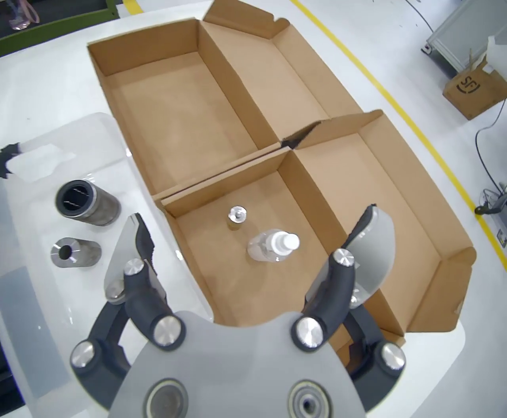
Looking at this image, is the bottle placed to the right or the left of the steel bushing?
Right.

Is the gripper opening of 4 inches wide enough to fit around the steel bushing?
Yes.

